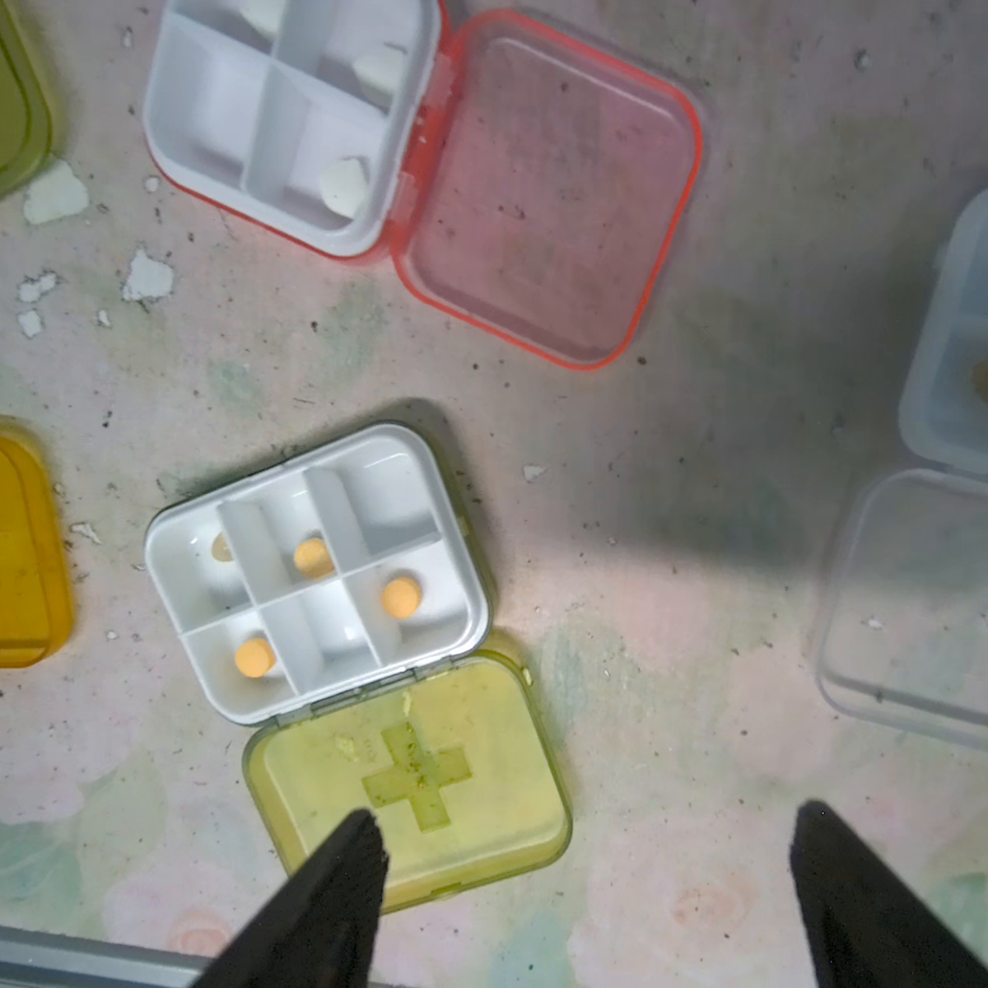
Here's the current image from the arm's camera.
How far must you still advance to be level with the yellow-green lid at (432, 752)? Tell me briefly.
Roughly 7.1 cm.
The yellow-green lid at (432, 752) is on the left or the right of the end effector? Tell me briefly.
Left, that's it.
